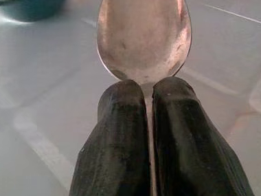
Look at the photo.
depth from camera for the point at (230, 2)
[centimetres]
around 26.2 centimetres
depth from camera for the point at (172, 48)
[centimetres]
around 12.3 centimetres
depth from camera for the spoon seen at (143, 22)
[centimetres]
around 12.2 centimetres
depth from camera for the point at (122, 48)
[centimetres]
around 12.5 centimetres
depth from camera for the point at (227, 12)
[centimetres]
around 24.5 centimetres
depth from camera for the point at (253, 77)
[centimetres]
around 17.2 centimetres
